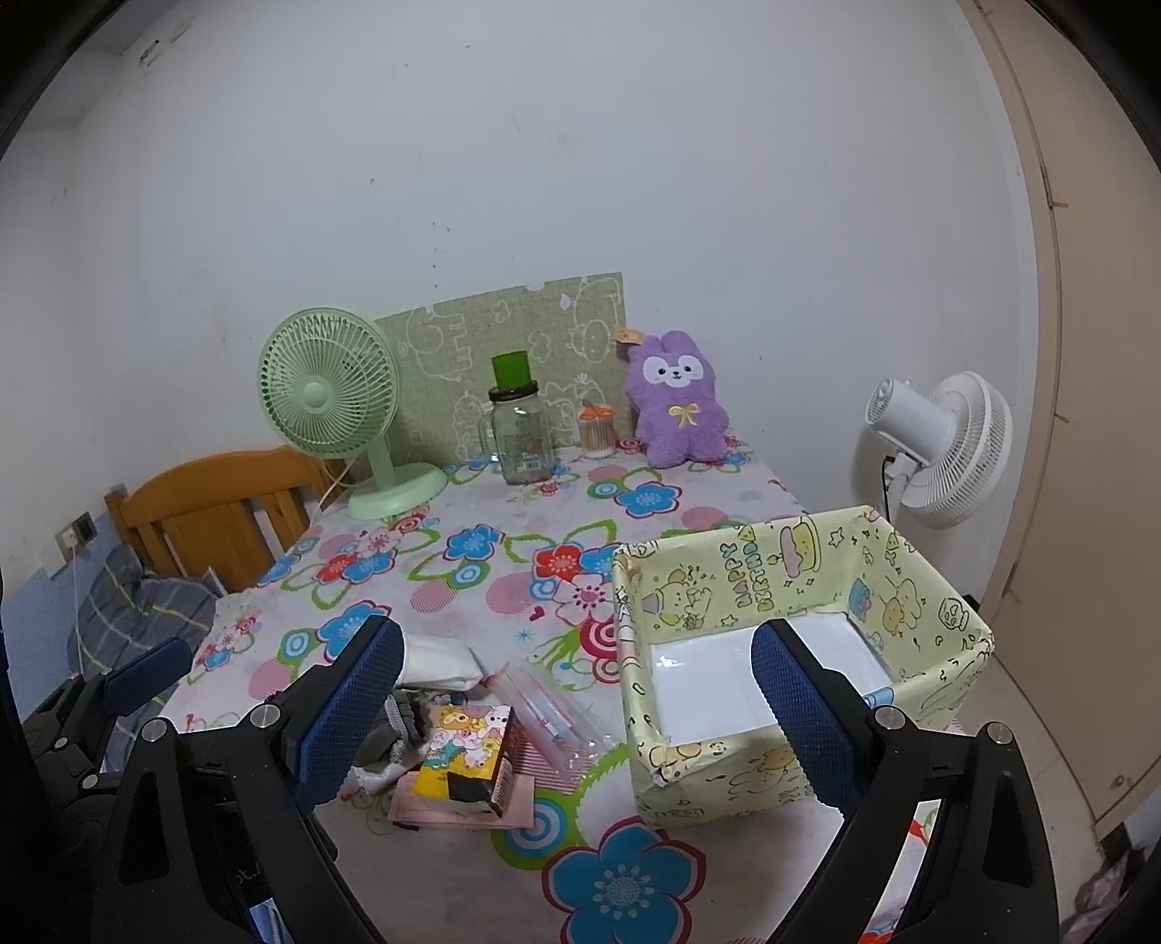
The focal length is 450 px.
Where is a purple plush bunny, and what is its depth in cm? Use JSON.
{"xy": [683, 424], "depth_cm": 60.4}
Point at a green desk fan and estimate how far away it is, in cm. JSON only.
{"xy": [328, 378], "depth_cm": 48.9}
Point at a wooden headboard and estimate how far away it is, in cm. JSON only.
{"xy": [199, 502], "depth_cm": 77.8}
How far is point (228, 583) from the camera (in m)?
0.872
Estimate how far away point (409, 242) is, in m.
0.615
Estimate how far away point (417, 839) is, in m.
0.199
